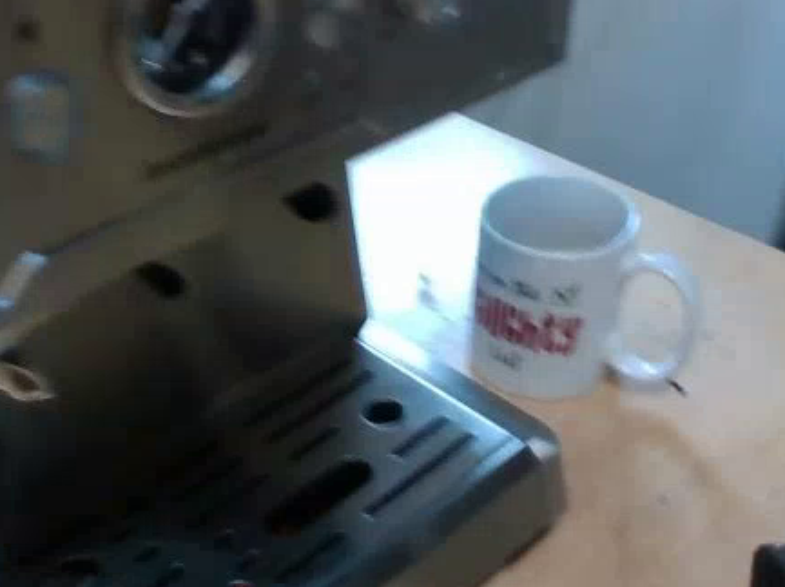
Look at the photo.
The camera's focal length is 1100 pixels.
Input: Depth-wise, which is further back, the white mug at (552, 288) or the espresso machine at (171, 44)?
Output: white mug
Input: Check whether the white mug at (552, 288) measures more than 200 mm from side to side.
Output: no
